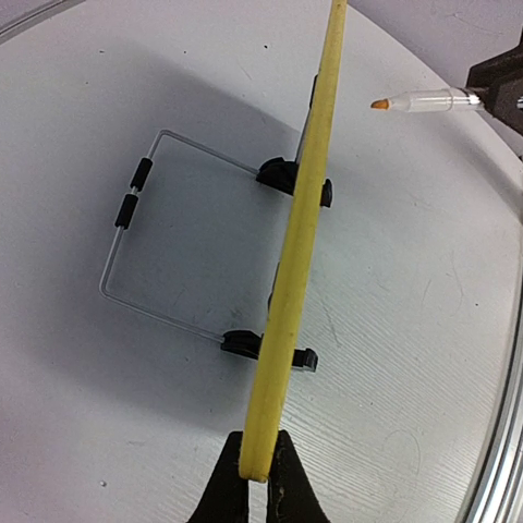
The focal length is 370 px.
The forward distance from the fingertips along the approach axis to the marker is 3.4 in.
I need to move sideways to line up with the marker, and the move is 3.1 in to the right.
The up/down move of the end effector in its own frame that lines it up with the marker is 3.5 in up.
